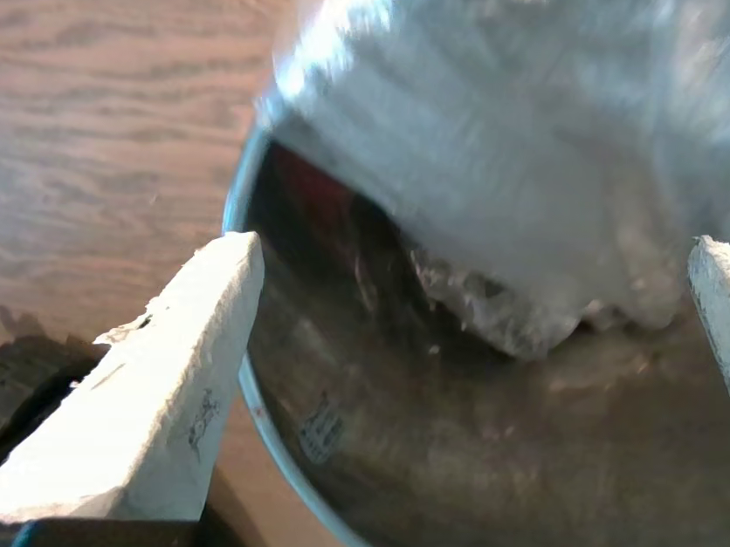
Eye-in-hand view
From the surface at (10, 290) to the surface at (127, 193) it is 17.3 centimetres.
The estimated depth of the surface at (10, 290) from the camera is 57.0 centimetres.
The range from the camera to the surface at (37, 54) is 48.2 centimetres.
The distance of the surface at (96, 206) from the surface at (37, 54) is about 12.4 centimetres.
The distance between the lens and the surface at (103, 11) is 45.7 centimetres.
